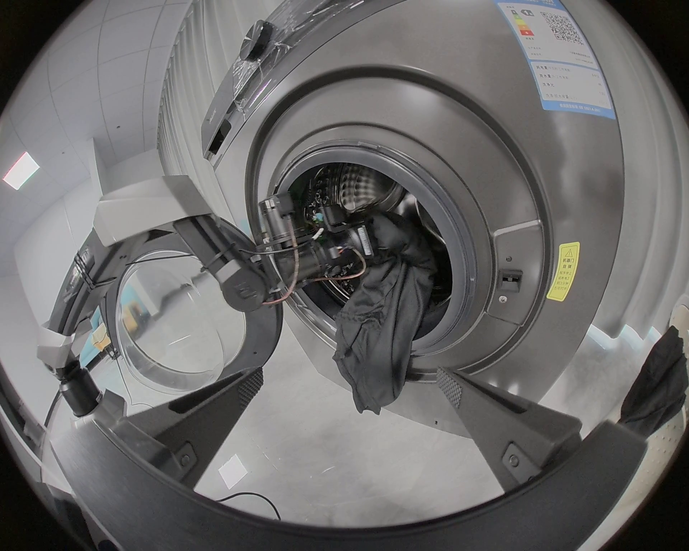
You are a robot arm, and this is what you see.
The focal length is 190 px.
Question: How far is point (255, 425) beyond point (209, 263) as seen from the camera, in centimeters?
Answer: The gap is 32.7 cm.

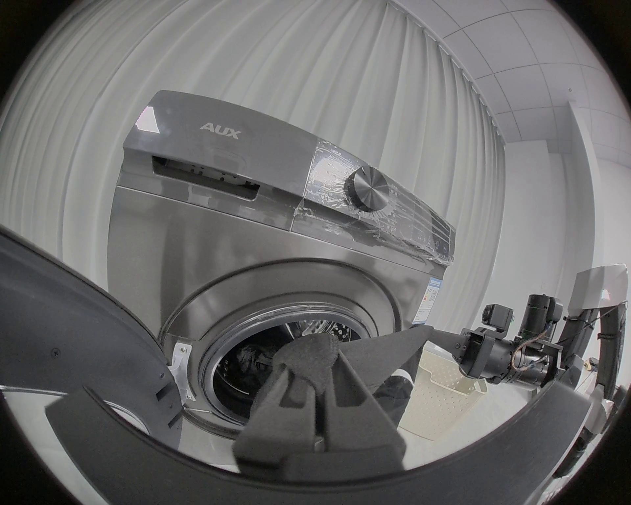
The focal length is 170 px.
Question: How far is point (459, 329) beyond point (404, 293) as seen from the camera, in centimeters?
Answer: The gap is 116.5 cm.

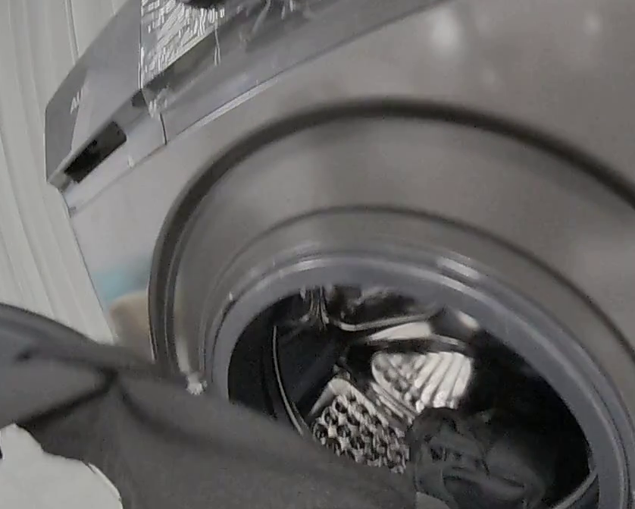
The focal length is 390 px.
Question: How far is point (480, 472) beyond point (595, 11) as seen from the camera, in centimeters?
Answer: The gap is 22.6 cm.

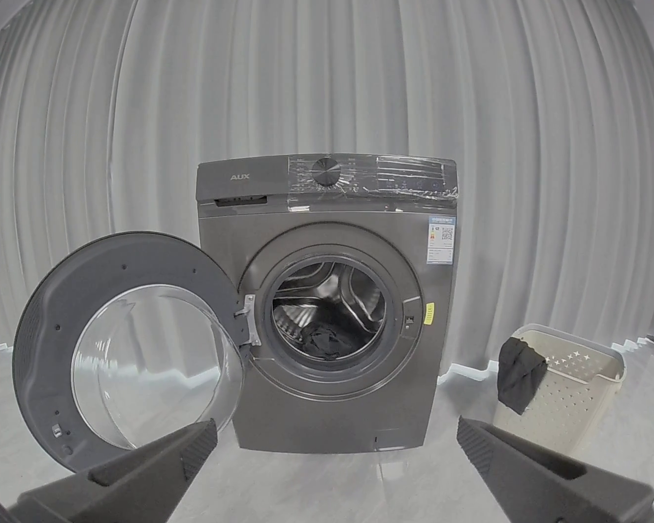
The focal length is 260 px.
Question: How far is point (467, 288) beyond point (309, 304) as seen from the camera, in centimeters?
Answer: The gap is 15.4 cm.

